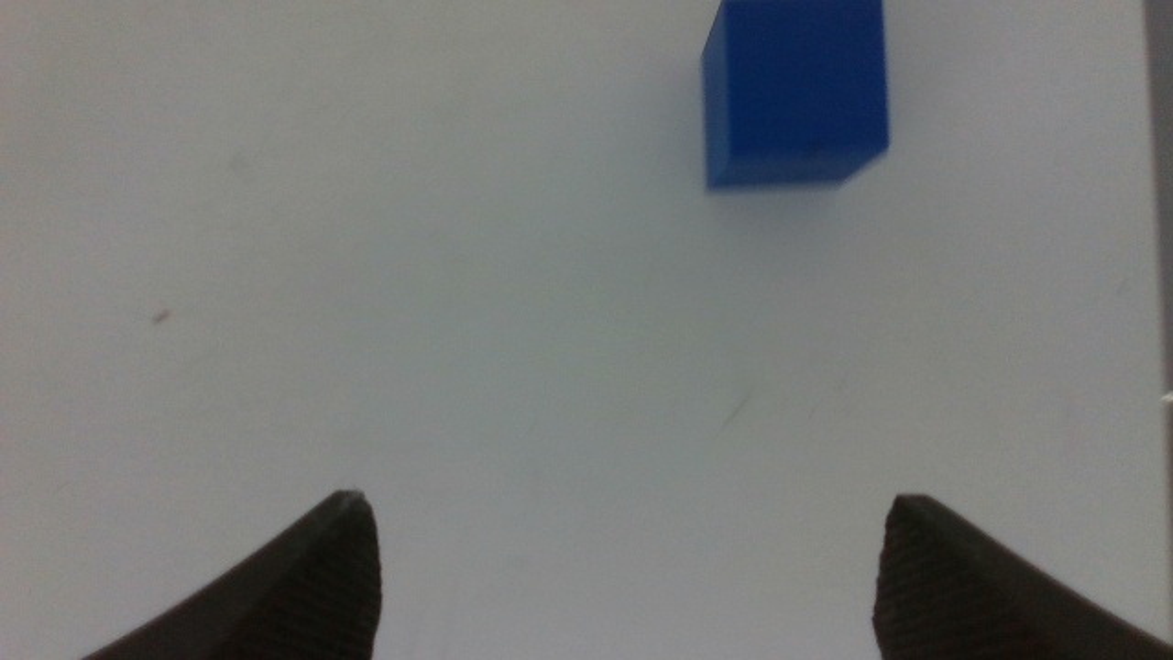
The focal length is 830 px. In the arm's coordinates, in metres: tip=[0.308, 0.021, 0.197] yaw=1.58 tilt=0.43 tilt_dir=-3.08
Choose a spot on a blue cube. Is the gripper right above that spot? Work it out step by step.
Blue cube: at (792, 63)
Spot straight below the gripper: (617, 453)
Offset right in the image ≈ 0.053 m
Offset up in the image ≈ 0.126 m
Image right, in the arm's axes = (cos(yaw), sin(yaw)) = (cos(1.58), sin(1.58)) = (-0.009, 1.000)
Image up, in the arm's axes = (-sin(yaw), cos(yaw)) = (-1.000, -0.009)
Move = offset right · image right + offset up · image up = 0.053 · (-0.009, 1.000) + 0.126 · (-1.000, -0.009) = (-0.126, 0.052) m
Target = tip + move = (0.308, 0.021) + (-0.126, 0.052) = (0.182, 0.073) m
Length of the move = √((-0.126)² + 0.052²) = 0.136 m
Lined up (within 0.02 m)? 0.136 ≥ 0.02, so no
